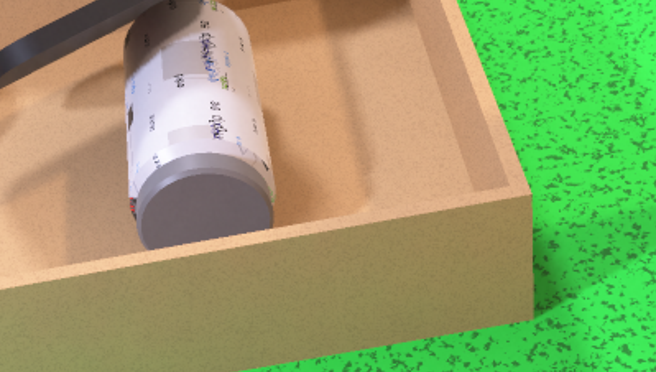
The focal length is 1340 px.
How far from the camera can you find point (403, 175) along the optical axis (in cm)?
69.0

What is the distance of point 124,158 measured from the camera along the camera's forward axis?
2.388 feet

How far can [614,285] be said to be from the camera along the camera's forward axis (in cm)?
61.9

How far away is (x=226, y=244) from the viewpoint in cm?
55.8

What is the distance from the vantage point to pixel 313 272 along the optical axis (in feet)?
1.87

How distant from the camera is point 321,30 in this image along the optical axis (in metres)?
0.80

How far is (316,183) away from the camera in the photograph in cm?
69.3
